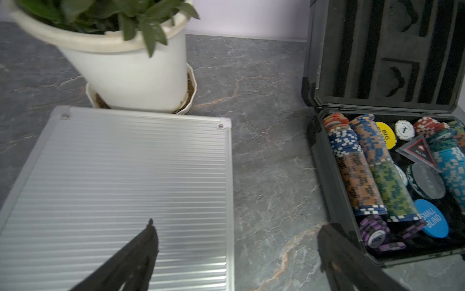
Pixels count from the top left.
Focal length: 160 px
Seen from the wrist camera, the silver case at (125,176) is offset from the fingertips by eleven centimetres to the left.
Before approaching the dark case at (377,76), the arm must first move twenty-six centimetres to the right and six centimetres up.
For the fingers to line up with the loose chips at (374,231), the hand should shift eighteen centimetres to the right.
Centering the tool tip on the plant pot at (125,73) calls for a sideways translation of twelve centimetres to the left.
